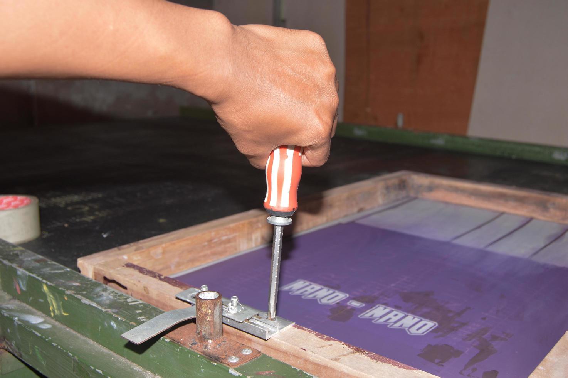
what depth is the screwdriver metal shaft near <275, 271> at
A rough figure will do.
56 centimetres.
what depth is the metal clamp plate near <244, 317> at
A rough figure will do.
56 centimetres.
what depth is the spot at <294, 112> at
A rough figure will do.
50 centimetres.
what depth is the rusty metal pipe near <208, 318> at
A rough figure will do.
53 centimetres.
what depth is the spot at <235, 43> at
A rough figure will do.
48 centimetres.
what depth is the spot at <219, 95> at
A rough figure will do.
48 centimetres.
